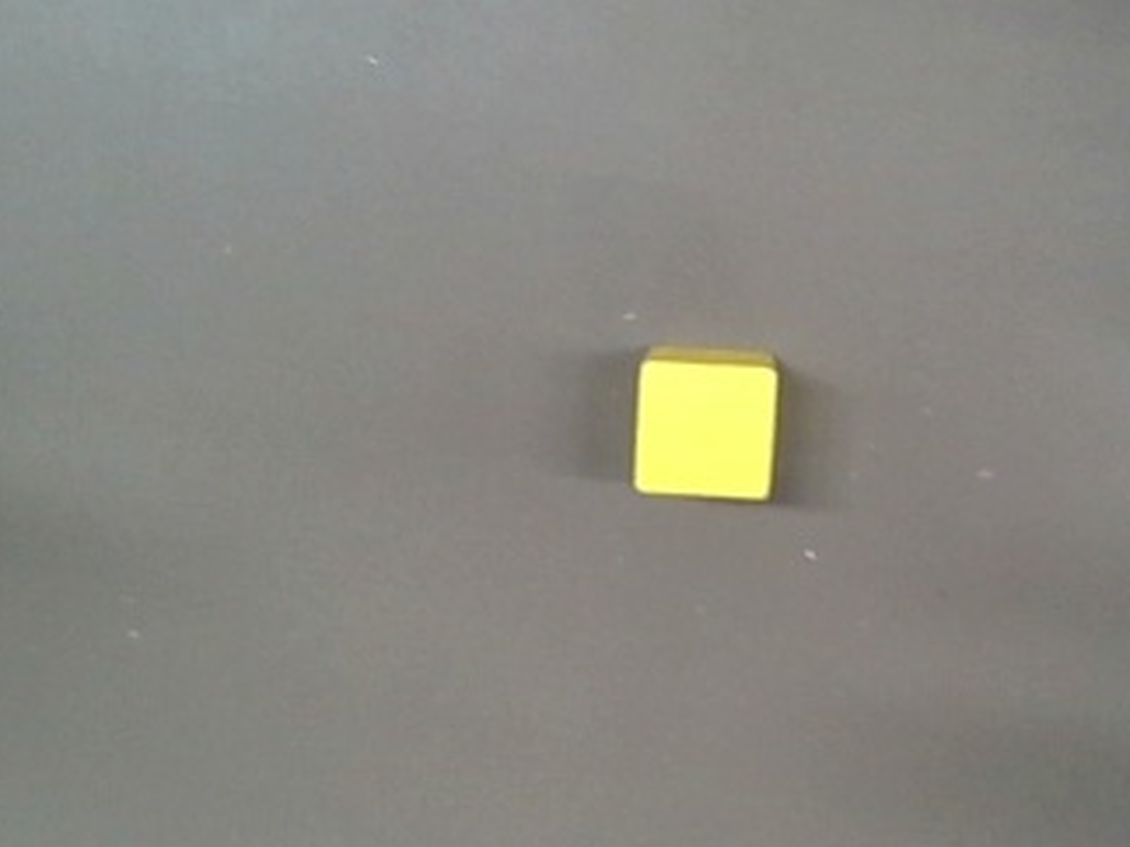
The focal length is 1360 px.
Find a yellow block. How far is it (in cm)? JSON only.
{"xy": [701, 400], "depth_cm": 50.2}
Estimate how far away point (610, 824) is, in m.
0.58
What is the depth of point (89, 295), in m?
0.55
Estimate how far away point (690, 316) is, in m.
0.54
